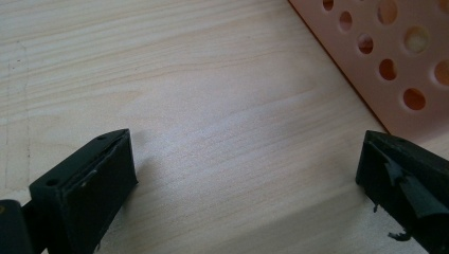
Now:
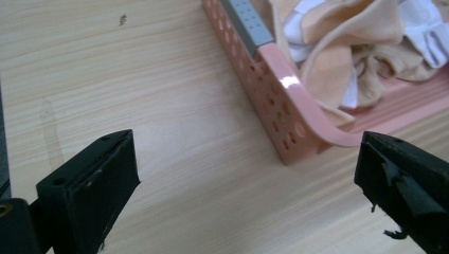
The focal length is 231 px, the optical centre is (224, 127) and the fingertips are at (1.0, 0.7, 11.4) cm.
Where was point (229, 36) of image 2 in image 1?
out of view
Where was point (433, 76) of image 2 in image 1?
out of view
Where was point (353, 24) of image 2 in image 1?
out of view
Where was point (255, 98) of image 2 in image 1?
[334, 45]
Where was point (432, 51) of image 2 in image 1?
out of view
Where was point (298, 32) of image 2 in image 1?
out of view
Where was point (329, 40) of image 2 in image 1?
out of view
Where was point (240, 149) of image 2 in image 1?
[314, 118]
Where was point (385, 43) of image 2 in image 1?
out of view
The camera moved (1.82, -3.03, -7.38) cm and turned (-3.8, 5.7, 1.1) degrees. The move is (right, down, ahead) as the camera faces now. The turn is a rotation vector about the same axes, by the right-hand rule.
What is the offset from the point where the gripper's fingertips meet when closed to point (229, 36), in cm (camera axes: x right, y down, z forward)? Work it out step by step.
Match in image 1: out of view, so can't triangulate
Depth by eye ≈ 19.4 cm
Right of the camera = (x - centre x) · depth / focal length = (229 - 224) · 19.4 / 231 = 0.4 cm
Down from the camera = (y - centre y) · depth / focal length = (36 - 127) · 19.4 / 231 = -7.6 cm
Offset = (right, down, depth) - fingertips = (0.4, -7.6, 19.4) - (1.0, 0.7, 11.4) = (-0.6, -8.3, 8.0) cm
Would the fingertips close on that exact spot? no
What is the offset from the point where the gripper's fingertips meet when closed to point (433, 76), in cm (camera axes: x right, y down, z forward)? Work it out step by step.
Match in image 1: out of view, so can't triangulate
Depth by eye ≈ 22.5 cm
Right of the camera ≈ 20.6 cm
Down from the camera ≈ -5.0 cm
Offset = (right, down, depth) - fingertips = (20.6, -5.0, 22.5) - (1.0, 0.7, 11.4) = (19.6, -5.7, 11.1) cm
Would the fingertips close on that exact spot? no
